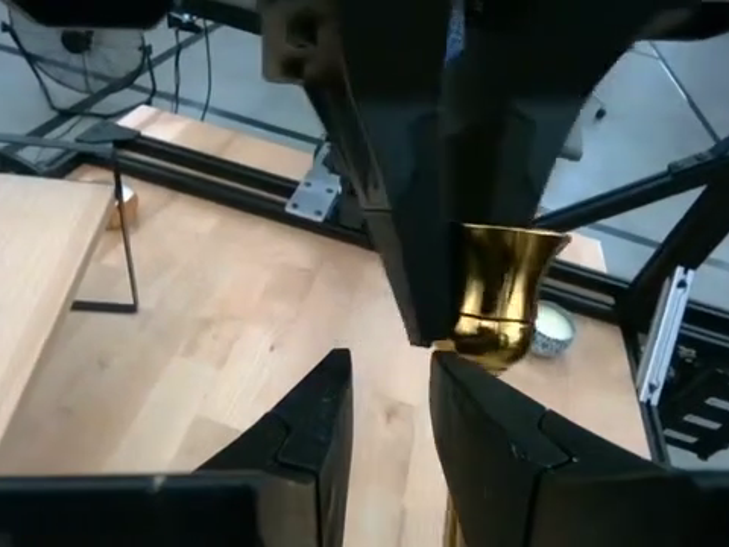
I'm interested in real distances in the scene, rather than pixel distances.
From pixel (x=327, y=177) to pixel (x=682, y=391) it is 0.54 metres.
The estimated distance from pixel (x=222, y=385) to pixel (x=638, y=160) is 3.20 metres.
The camera depth at pixel (x=638, y=160) is 3.00 metres.
The vector from pixel (x=641, y=67) to pixel (x=672, y=81) has a length of 0.28 metres.
Depth-wise, of pixel (x=327, y=177) and pixel (x=641, y=67), the nearer is pixel (x=327, y=177).
The depth of pixel (x=682, y=391) is 0.65 metres.
The distance from the camera to pixel (x=672, y=81) is 4.23 metres.
